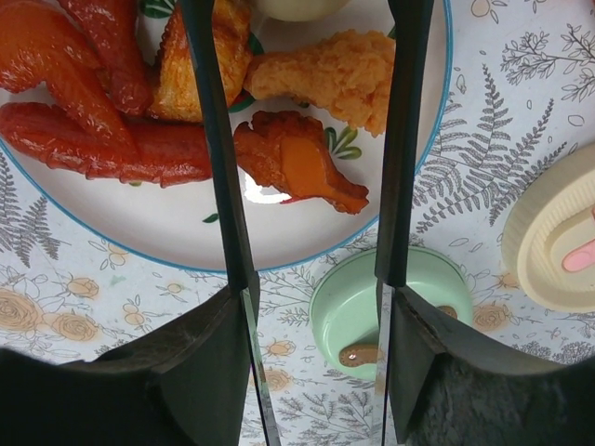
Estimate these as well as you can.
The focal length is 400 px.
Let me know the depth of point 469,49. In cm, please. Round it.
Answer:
19 centimetres.
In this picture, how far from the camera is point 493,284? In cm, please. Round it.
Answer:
27 centimetres.
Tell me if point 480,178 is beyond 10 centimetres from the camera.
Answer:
Yes.
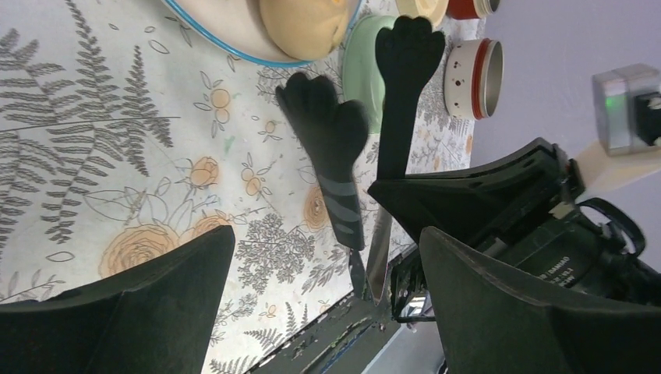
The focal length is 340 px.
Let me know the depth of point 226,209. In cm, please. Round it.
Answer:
21 centimetres.
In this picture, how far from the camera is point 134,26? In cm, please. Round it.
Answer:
15 centimetres.
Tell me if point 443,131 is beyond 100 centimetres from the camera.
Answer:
No.
